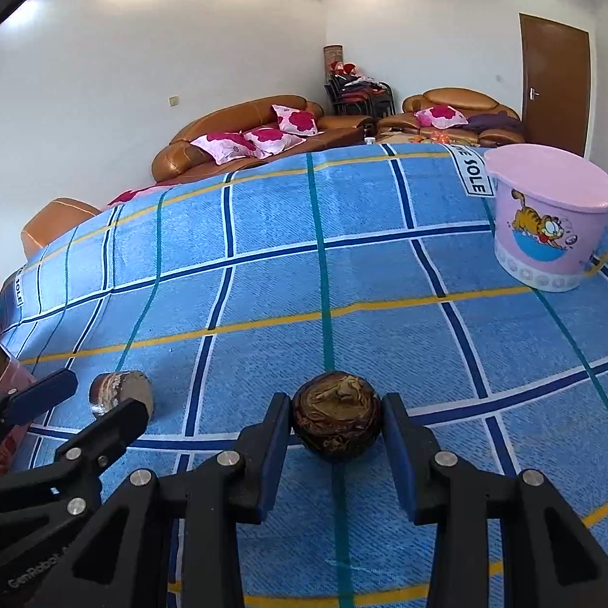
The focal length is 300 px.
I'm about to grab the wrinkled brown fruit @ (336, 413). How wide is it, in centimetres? 3.4
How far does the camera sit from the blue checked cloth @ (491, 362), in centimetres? 14.9
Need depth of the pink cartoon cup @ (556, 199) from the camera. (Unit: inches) 5.0
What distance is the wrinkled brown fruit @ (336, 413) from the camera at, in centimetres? 10.8
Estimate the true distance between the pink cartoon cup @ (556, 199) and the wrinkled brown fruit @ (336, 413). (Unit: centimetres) 16.7
